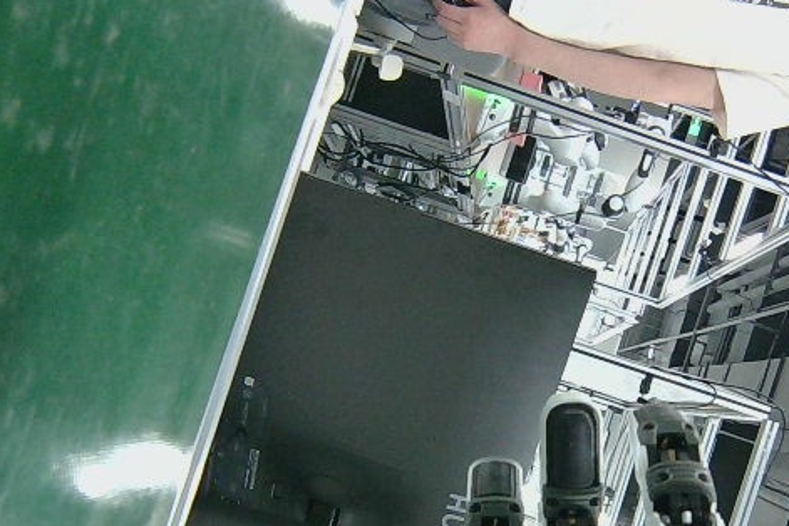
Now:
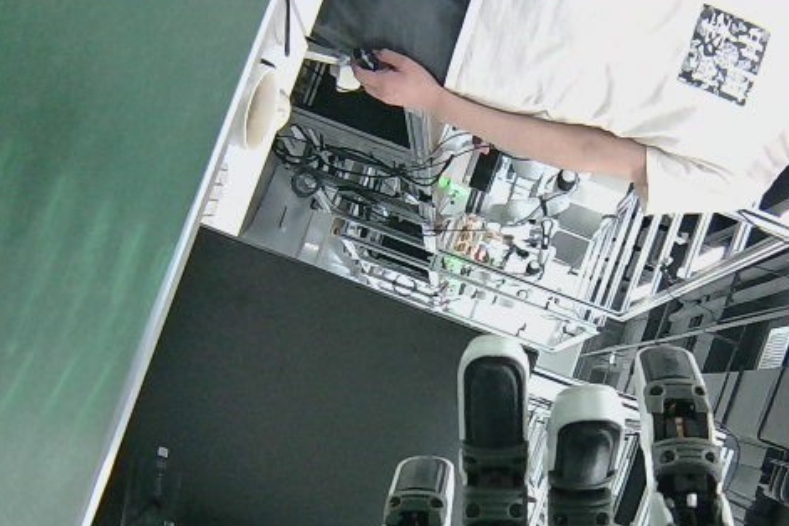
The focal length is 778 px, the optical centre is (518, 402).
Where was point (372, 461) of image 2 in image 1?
[443, 382]
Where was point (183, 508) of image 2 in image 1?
[268, 436]
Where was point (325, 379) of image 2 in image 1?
[399, 305]
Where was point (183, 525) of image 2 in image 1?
[268, 451]
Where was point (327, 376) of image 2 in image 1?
[400, 302]
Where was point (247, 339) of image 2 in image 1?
[326, 269]
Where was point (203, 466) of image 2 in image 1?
[286, 393]
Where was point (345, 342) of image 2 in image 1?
[417, 269]
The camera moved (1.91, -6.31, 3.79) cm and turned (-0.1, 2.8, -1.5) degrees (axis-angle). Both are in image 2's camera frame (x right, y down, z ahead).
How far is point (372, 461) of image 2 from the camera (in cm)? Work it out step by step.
Same point in image 1: (443, 382)
Lens distortion: small
Corrected for the turn = (443, 382) rotated by (0.1, -2.8, 1.5) degrees = (405, 378)
Parallax in y = 378 − 461 = -83 px
Pixels from centre = 378 − 402 = -24 px
Depth = (focal length × move down − pixels from centre × move ahead) ÷ parallax = (778 × (-6.31) − (-24) × 3.79) ÷ (-83) = (-4909.18 − (-90.96)) ÷ (-83) = -4818.22 ÷ (-83) = 58.1 cm
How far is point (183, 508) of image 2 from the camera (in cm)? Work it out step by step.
Same point in image 1: (268, 436)
Lens distortion: small
Corrected for the turn = (268, 436) rotated by (0.1, -2.8, 1.5) degrees = (225, 428)
Parallax in y = 428 − 508 = -80 px
Pixels from centre = 428 − 402 = 26 px
Depth = (focal length × move down − pixels from centre × move ahead) ÷ parallax = (778 × (-6.31) − 26 × 3.79) ÷ (-80) = (-4909.18 − 98.54) ÷ (-80) = -5007.72 ÷ (-80) = 62.6 cm
